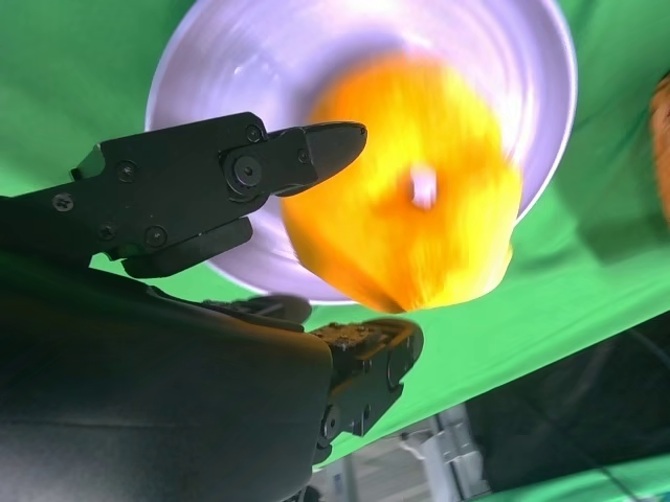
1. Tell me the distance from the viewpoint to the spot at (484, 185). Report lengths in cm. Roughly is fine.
14 centimetres
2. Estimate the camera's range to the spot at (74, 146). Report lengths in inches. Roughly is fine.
7 inches
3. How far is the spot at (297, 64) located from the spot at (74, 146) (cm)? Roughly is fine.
11 centimetres
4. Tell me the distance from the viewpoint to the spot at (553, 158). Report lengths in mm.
196 millimetres
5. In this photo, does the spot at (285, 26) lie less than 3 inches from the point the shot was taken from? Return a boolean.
False
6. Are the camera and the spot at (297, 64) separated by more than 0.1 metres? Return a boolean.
True
